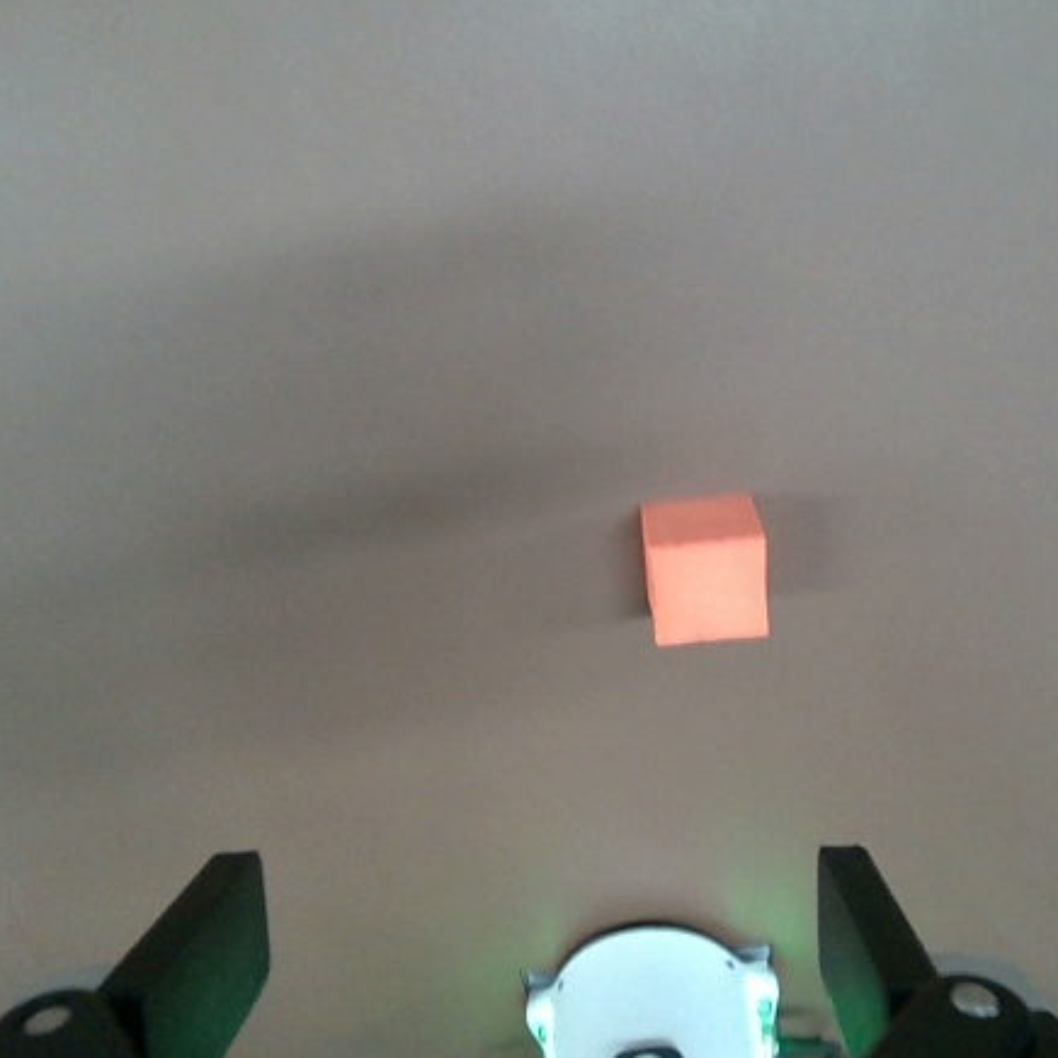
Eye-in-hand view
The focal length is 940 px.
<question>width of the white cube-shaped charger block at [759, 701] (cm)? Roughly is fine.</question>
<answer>not in view</answer>
